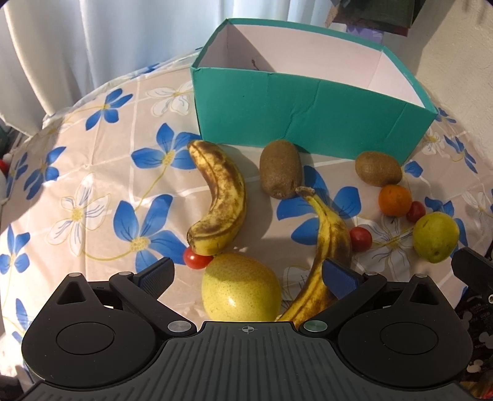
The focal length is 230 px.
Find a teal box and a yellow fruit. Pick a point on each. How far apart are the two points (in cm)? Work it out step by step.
Teal box: at (331, 92), depth ≈ 20.0 cm
Yellow fruit: at (240, 290), depth ≈ 15.5 cm
Gap across the image ≈ 19.3 cm
Depth gap = 20.0 − 15.5 = 4.5 cm
Distance = √(gap across the image² + depth gap²) = √(19.3² + 4.5²) = 19.8 cm
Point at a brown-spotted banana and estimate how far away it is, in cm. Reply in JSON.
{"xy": [214, 231], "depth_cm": 18.4}
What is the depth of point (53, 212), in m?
0.23
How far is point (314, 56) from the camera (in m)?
0.35
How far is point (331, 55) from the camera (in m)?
0.34
